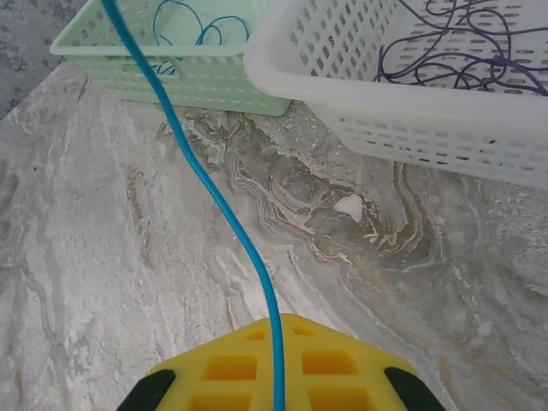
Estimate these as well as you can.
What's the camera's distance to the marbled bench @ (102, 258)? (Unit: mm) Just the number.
292
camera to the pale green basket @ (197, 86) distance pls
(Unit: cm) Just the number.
29.1
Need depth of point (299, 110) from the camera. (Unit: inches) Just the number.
11.5
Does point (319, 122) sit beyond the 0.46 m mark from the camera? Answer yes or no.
no
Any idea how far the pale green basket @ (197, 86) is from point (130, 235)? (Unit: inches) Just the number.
5.6
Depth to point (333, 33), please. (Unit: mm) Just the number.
226
